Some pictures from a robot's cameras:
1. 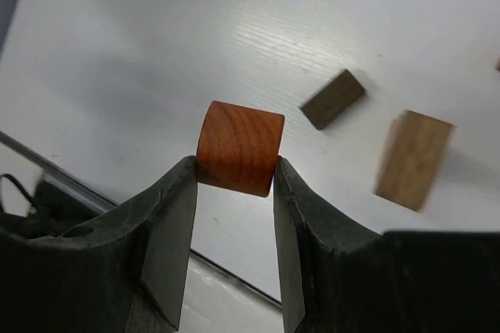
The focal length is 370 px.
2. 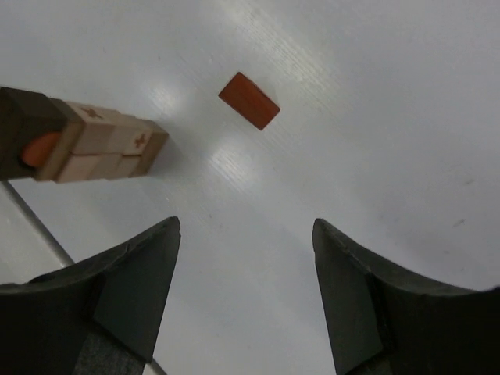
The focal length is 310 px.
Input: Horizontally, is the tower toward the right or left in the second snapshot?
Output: left
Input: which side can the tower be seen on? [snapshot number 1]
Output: right
